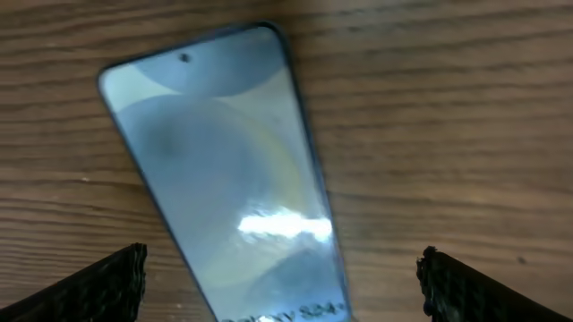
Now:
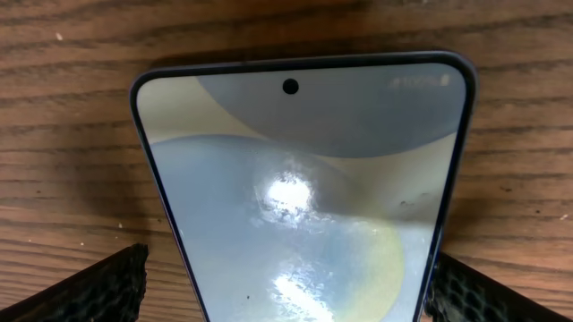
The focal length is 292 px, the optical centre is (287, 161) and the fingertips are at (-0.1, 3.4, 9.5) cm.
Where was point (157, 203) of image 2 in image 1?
[121, 159]
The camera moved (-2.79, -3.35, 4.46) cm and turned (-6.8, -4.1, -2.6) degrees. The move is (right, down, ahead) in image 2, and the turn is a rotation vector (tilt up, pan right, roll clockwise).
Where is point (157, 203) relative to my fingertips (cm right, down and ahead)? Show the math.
Match in image 1: (121, 159)
Lens distortion: small
With the camera's turn undone = (121, 159) rotated by (6.8, 4.1, 2.6) degrees = (147, 118)
Disparity in y = 118 - 203 = -85 px
Pixels from centre = 118 - 161 = -43 px
Depth = (focal length × move down - pixels from centre × move ahead) / disparity = (292 × (-3.35) - (-43) × 4.46) / (-85) = (-978.2 - (-191.78)) / (-85) = -786.42 / (-85) = 9.3 cm
Right of the camera = (x - centre x) × depth / focal length = (157 - 287) × 9.3 / 292 = -4.1 cm
Down from the camera = (y - centre y) × depth / focal length = (203 - 161) × 9.3 / 292 = 1.3 cm
From the fingertips = (right, down, depth) - fingertips = (-4.1, 1.3, 9.3) - (-0.1, 3.4, 9.5) = (-4.0, -2.1, -0.2) cm
If I closed now, would that point be between the fingertips? no
